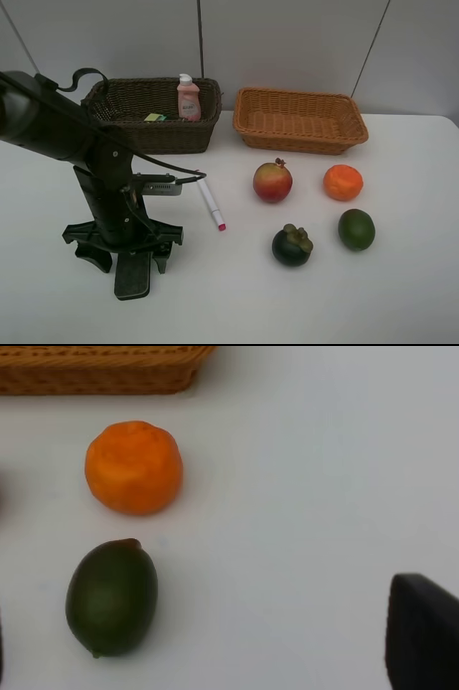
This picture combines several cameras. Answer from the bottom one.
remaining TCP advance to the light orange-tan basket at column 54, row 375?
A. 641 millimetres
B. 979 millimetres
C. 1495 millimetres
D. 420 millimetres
D
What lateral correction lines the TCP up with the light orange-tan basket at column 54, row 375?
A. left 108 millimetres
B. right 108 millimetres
A
